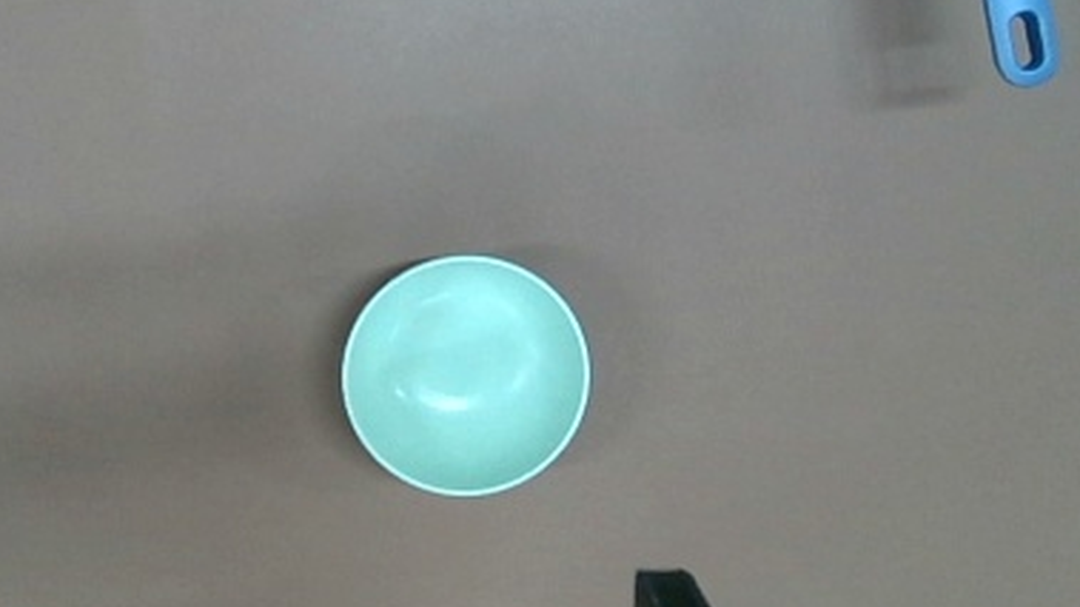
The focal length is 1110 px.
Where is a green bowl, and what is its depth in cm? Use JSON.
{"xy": [468, 366], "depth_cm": 64.2}
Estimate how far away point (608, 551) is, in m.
0.661
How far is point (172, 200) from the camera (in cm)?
63.6
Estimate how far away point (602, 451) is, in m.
0.654
